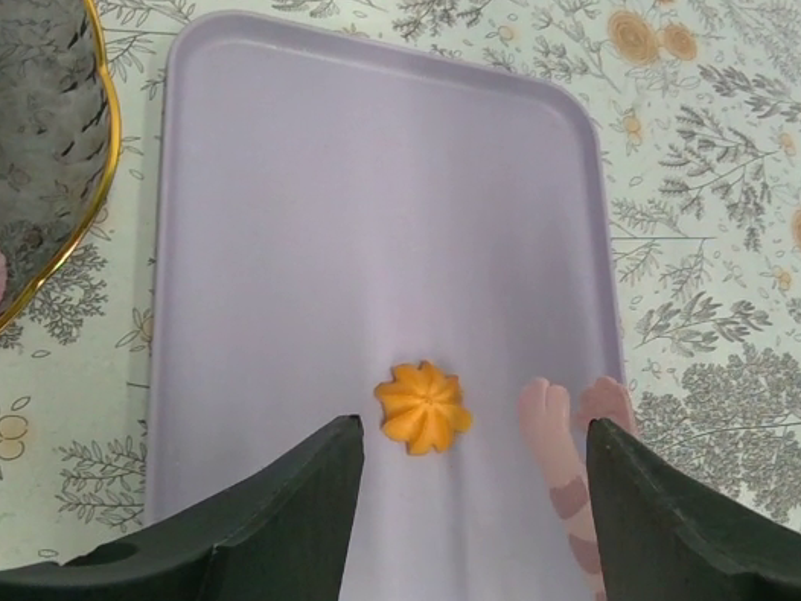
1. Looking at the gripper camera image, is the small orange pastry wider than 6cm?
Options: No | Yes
No
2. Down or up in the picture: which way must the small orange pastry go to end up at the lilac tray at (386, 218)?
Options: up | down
up
